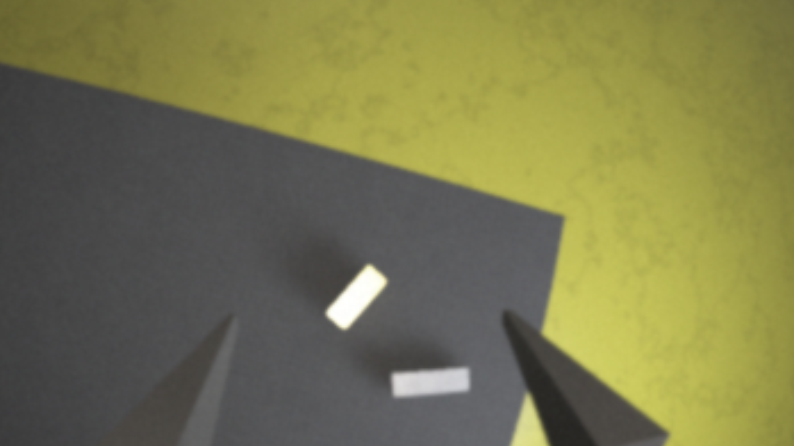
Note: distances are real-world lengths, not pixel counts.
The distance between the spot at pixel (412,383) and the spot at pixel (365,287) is 0.120 meters.
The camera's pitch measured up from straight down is 12°.
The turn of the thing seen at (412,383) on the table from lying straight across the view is 3°.
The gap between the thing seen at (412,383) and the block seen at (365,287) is 0.074 meters.
